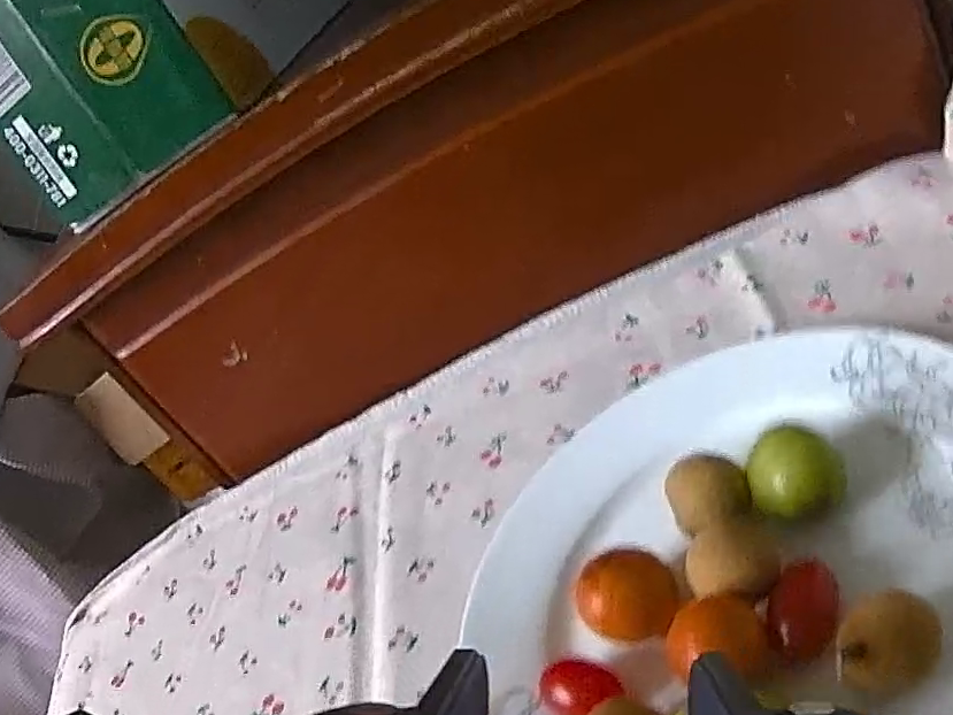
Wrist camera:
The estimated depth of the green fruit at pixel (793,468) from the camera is 254 mm.
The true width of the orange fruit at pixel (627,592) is 32 mm.
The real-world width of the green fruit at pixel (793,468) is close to 30 mm.
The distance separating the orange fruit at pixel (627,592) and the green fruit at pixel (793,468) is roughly 63 mm.
